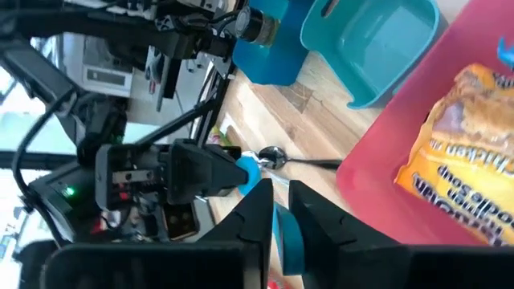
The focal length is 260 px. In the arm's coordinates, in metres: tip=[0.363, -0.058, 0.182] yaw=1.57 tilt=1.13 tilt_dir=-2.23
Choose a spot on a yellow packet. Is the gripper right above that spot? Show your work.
Yellow packet: pixel (458, 172)
Where the gripper would land: (456, 196)
Error right in the picture ≈ 0.003 m
Error up in the picture ≈ 0.016 m
Picture right, in the arm's axes = (cos(yaw), sin(yaw)) = (cos(1.57), sin(1.57)) = (0.001, 1.000)
Picture up, in the arm's axes = (-sin(yaw), cos(yaw)) = (-1.000, 0.001)
Move = error right × picture right + error up × picture up = 0.003 × (0.001, 1.000) + 0.016 × (-1.000, 0.001) = (-0.016, 0.003) m
Target = tip + move = (0.363, -0.058) + (-0.016, 0.003) = (0.347, -0.055) m
Length of the move = √((-0.016)² + 0.003²) = 0.016 m
Lined up (within 0.02 m)? 0.016 < 0.02, so yes
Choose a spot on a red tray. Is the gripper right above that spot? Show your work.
Red tray: pixel (400, 215)
Where the gripper would land: (456, 196)
Error right in the picture ≈ -0.059 m
Error up in the picture ≈ -0.015 m
Picture right, in the arm's axes = (cos(yaw), sin(yaw)) = (cos(1.57), sin(1.57)) = (0.001, 1.000)
Picture up, in the arm's axes = (-sin(yaw), cos(yaw)) = (-1.000, 0.001)
Move = error right × picture right + error up × picture up = -0.059 × (0.001, 1.000) + (-0.015) × (-1.000, 0.001) = (0.015, -0.059) m
Target = tip + move = (0.363, -0.058) + (0.015, -0.059) = (0.378, -0.117) m
Length of the move = √(0.015² + (-0.059)²) = 0.061 m
Lined up (within 0.02 m)? 0.061 ≥ 0.02, so no
